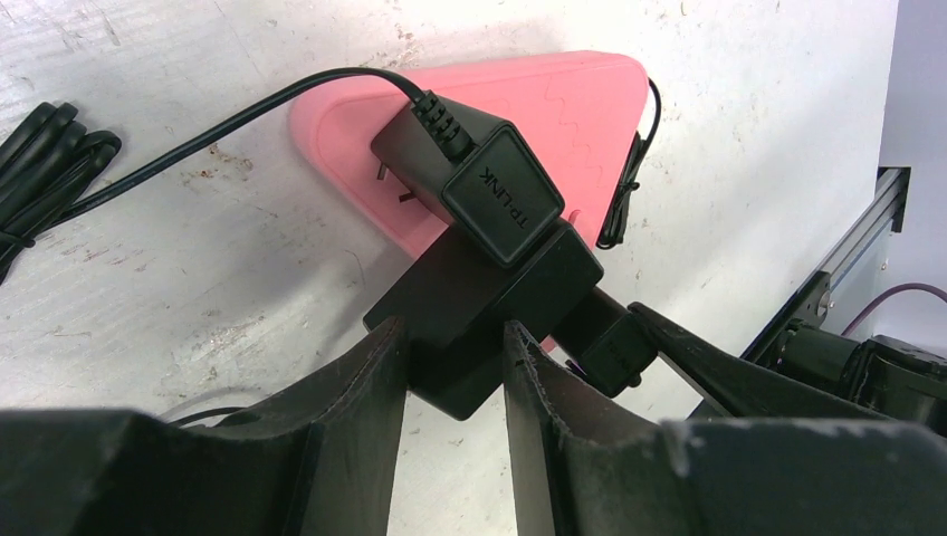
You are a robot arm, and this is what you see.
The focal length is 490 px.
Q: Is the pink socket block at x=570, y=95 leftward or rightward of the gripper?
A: right
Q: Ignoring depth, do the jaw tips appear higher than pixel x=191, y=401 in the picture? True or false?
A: True.
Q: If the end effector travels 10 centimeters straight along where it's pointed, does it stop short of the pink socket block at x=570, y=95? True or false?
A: False.
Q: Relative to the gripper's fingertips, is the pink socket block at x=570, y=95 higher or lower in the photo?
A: Higher.
